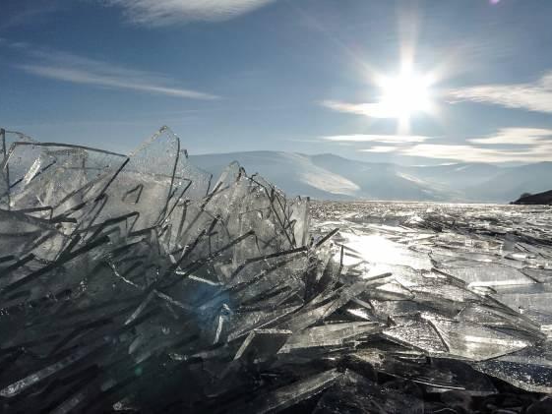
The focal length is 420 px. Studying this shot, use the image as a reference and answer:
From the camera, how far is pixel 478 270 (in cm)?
302

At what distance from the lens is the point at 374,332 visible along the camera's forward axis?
1.55 metres

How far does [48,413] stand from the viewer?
0.99 meters

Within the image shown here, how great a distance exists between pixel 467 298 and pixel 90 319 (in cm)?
187

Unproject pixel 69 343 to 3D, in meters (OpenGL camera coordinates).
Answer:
(-0.56, -0.37, -1.17)

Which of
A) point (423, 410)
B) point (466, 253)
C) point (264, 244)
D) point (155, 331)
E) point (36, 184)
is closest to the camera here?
point (423, 410)

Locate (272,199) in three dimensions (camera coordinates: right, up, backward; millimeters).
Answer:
(-22, 48, -2550)

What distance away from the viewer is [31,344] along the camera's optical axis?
1.12 m

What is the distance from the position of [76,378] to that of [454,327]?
4.59ft

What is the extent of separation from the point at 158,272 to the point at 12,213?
0.50m

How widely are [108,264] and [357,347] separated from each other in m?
0.89

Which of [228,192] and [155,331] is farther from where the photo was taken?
[228,192]

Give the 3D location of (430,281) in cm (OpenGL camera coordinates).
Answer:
(99, -48, -261)

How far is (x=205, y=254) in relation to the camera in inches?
77.4

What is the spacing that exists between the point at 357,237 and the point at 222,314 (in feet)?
11.7

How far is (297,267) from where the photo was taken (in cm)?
206

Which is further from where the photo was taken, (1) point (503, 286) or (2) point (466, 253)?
(2) point (466, 253)

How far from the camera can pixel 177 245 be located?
6.56ft

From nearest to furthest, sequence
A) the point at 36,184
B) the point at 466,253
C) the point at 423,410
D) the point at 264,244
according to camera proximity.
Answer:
the point at 423,410, the point at 36,184, the point at 264,244, the point at 466,253

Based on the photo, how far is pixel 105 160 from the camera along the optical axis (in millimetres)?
1811

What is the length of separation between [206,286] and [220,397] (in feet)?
1.54

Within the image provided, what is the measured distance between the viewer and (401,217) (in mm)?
8215

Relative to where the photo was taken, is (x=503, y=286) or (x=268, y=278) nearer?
(x=268, y=278)
